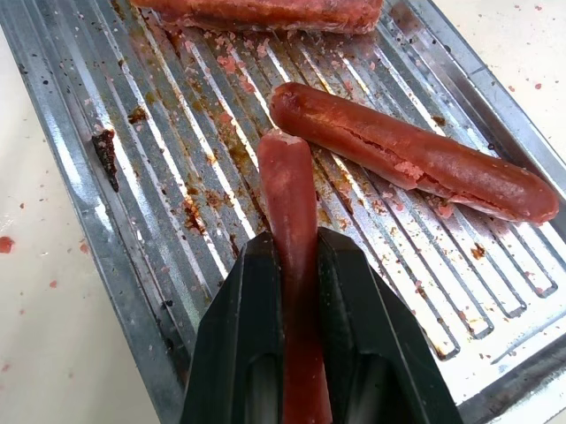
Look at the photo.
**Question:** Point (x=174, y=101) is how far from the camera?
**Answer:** 11.9 cm

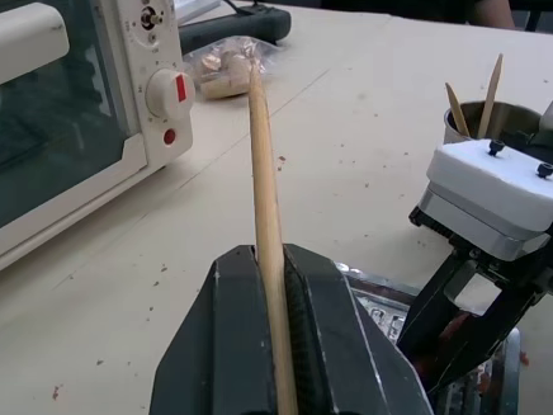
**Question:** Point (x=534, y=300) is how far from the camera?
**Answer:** 22.2 cm

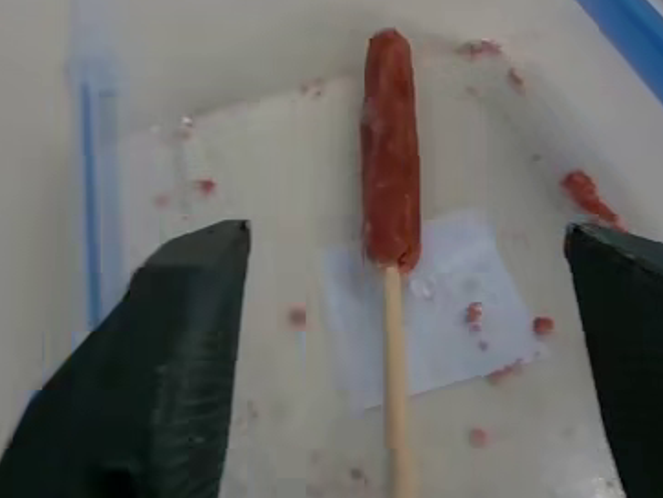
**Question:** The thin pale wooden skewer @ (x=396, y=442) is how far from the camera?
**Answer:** 16.4 cm

